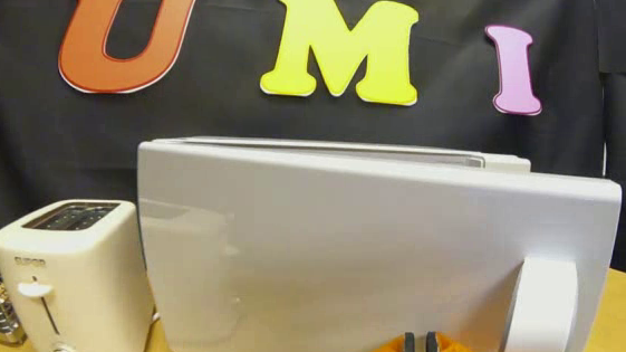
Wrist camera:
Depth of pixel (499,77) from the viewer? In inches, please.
Its depth is about 30.2 inches.
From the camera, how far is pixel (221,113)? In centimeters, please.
Approximately 66.1 centimeters.
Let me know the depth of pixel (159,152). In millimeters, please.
Estimated at 222 millimeters.
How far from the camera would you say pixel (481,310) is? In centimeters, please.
12.1 centimeters, roughly.
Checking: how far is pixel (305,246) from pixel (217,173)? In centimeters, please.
They're about 6.7 centimeters apart.
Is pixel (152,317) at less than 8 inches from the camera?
No.
